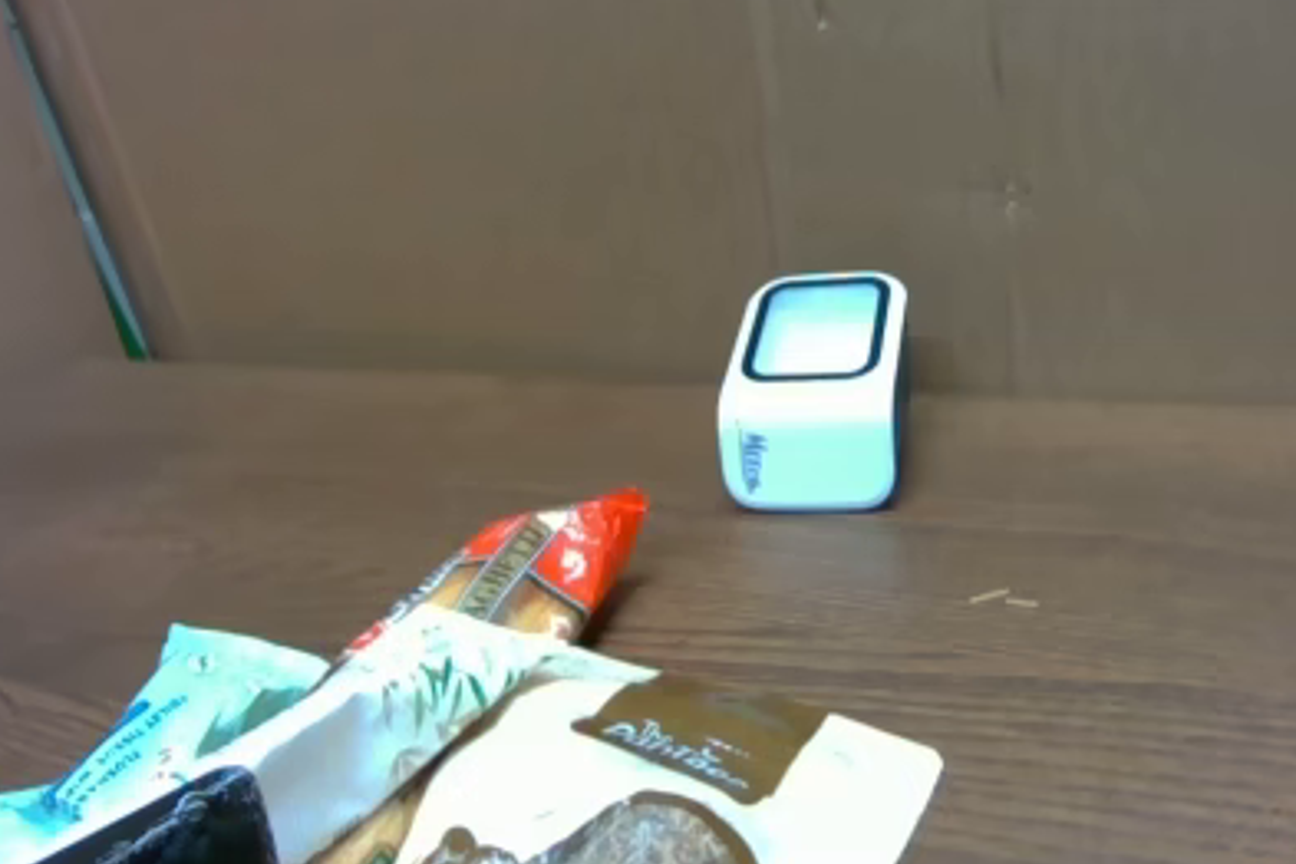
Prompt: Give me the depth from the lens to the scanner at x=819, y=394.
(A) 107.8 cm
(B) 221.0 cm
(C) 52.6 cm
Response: C

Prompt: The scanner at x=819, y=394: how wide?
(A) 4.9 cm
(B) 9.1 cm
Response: B

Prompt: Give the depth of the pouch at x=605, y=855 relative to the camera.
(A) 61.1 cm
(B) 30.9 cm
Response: B

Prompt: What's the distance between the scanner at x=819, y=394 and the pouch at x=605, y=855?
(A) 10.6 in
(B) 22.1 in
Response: A

